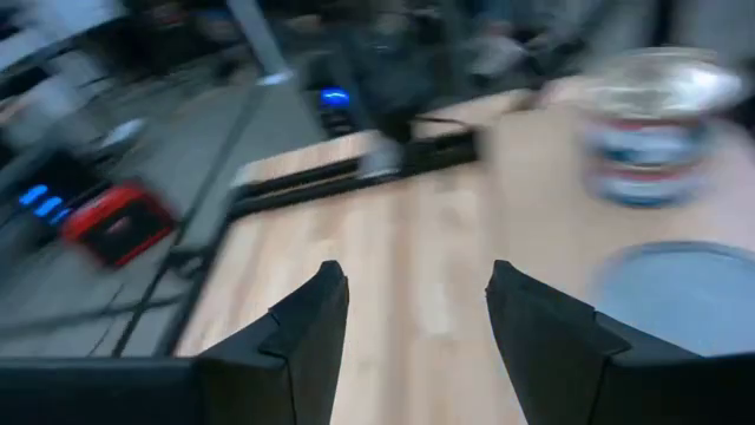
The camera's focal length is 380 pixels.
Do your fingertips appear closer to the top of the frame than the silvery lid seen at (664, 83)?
No.
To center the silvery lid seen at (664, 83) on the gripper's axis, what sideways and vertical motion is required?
Right 0.161 m, up 0.053 m.
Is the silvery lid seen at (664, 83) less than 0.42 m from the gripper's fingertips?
Yes.
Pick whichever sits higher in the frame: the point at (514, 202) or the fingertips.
The point at (514, 202).
